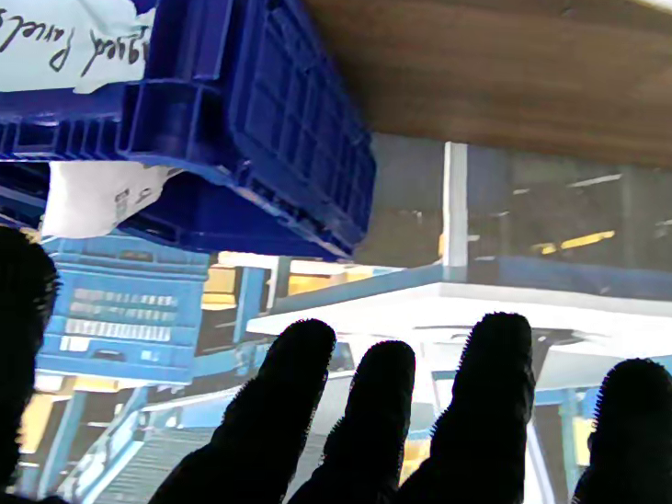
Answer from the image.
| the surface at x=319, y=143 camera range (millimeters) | 335 |
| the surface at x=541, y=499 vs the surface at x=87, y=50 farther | surface at x=541, y=499 |
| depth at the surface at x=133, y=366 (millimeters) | 500 |
